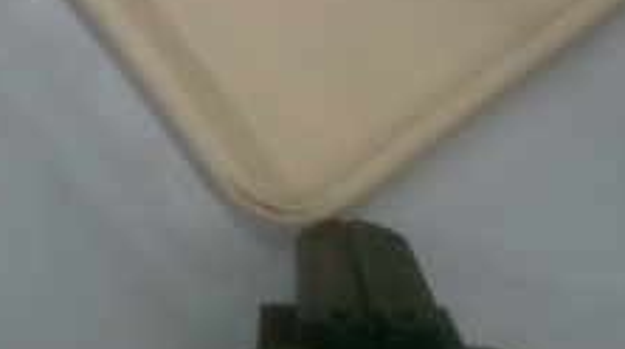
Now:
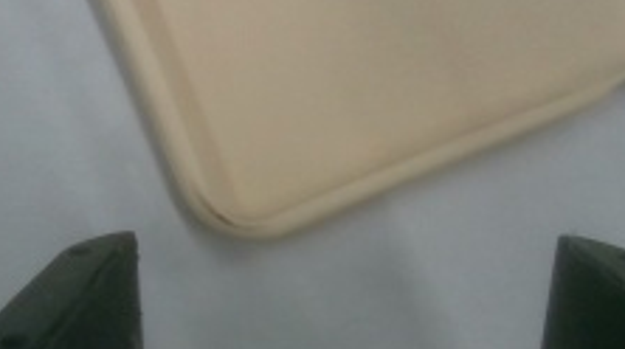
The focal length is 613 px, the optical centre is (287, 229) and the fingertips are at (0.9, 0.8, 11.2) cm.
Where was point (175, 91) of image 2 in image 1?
[189, 79]
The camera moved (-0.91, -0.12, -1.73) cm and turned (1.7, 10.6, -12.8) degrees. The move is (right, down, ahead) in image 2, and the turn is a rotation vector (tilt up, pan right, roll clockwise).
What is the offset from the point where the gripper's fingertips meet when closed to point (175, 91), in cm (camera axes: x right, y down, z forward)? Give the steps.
Match in image 1: (189, 79)
Lens distortion: small
Corrected for the turn = (189, 79) rotated by (-1.7, -10.6, 12.8) degrees = (106, 61)
Parallax in x = 106 - 175 = -69 px
Pixels from centre = 106 - 287 = -181 px
Depth = (focal length * move right - pixels from centre * move ahead) / parallax = (613 * (-0.91) - (-181) * (-1.73)) / (-69) = (-557.83 - 313.13) / (-69) = -870.96 / (-69) = 12.6 cm
Right of the camera = (x - centre x) * depth / focal length = (175 - 287) * 12.6 / 613 = -2.3 cm
Down from the camera = (y - centre y) * depth / focal length = (91 - 229) * 12.6 / 613 = -2.8 cm
Offset = (right, down, depth) - fingertips = (-2.3, -2.8, 12.6) - (0.9, 0.8, 11.2) = (-3.2, -3.6, 1.4) cm
Is that point where the fingertips would close? no
